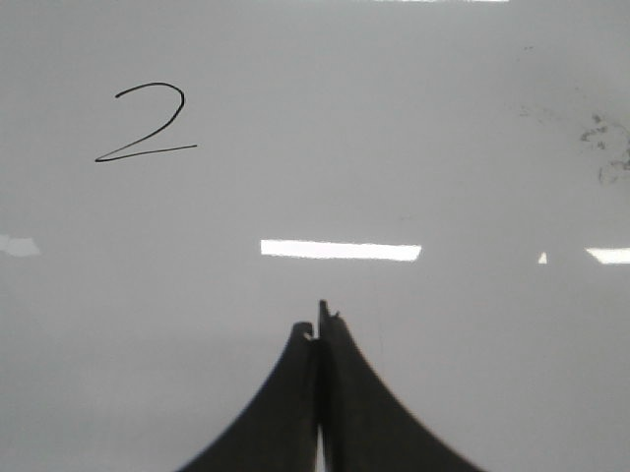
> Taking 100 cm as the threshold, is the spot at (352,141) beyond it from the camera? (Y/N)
N
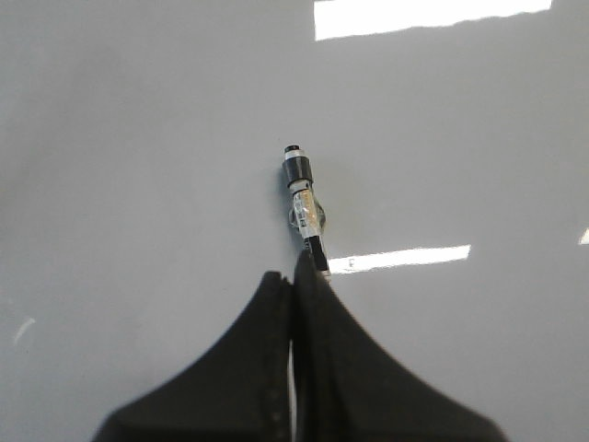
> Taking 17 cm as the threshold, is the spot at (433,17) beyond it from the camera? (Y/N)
Y
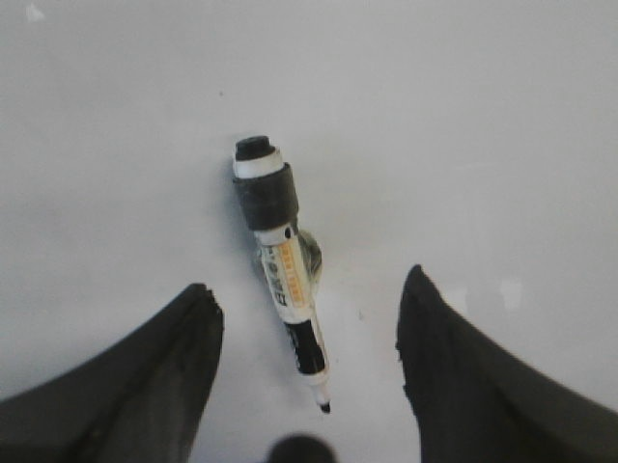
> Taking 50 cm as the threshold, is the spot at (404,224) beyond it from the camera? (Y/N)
N
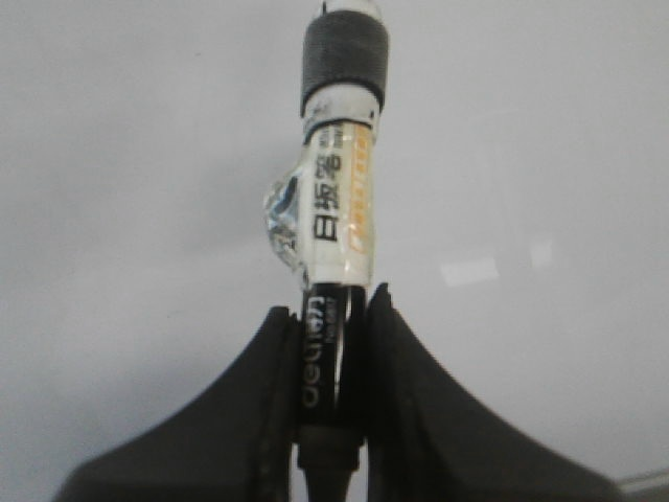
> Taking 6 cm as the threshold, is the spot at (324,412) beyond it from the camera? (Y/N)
Y
